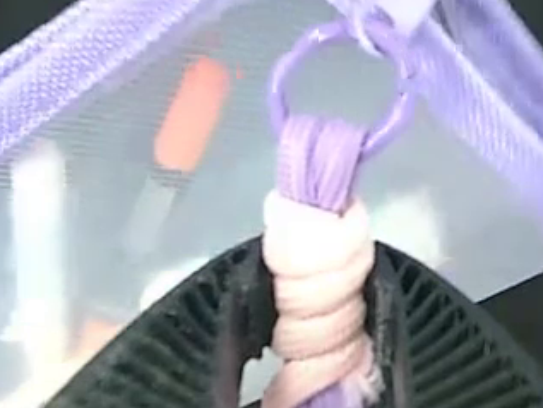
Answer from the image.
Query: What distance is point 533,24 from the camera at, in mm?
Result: 306 millimeters
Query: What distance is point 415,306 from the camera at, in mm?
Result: 120 millimeters
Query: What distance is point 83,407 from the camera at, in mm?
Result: 97 millimeters
